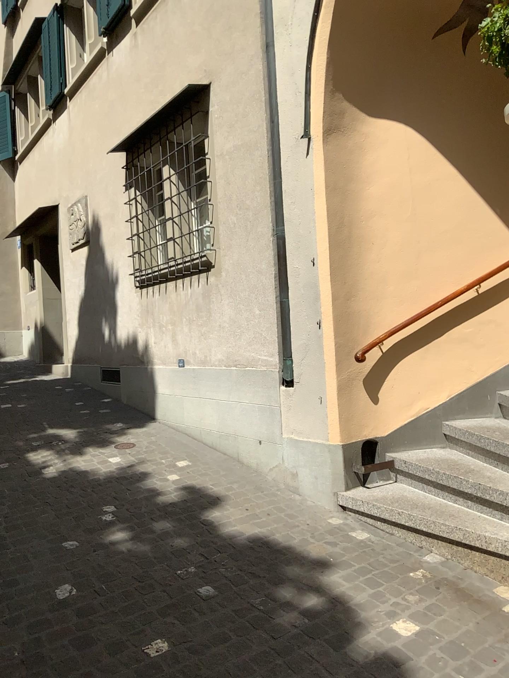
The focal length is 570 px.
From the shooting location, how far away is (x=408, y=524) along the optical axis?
10.4 feet

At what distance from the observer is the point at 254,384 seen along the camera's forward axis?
14.1 feet

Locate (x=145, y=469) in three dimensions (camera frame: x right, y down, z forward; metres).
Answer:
(-0.84, 1.01, 4.35)

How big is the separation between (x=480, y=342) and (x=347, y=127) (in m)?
1.73

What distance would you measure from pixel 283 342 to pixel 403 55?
212 cm

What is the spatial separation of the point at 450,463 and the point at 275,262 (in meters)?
1.77

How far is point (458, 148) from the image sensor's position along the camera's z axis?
393cm

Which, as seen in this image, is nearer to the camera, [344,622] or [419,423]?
[344,622]

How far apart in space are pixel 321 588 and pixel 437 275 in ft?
7.31

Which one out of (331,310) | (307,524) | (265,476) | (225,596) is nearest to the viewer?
(225,596)

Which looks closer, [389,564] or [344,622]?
[344,622]

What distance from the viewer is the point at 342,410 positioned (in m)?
3.73

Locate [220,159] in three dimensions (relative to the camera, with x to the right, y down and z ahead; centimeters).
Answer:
(-29, -145, 461)

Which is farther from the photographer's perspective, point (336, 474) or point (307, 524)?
point (336, 474)

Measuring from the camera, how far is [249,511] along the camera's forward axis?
11.8 ft

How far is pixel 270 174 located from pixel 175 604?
284 cm

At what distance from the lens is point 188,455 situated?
15.4 feet

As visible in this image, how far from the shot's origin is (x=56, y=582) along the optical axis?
2.82 m

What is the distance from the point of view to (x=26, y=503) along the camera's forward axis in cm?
376

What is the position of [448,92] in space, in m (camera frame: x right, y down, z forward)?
(1.33, -1.70, 3.92)

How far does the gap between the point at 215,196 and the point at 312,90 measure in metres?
1.38

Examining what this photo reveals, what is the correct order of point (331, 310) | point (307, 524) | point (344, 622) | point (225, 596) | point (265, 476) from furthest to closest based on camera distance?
point (265, 476)
point (331, 310)
point (307, 524)
point (225, 596)
point (344, 622)

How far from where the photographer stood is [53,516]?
3.55m
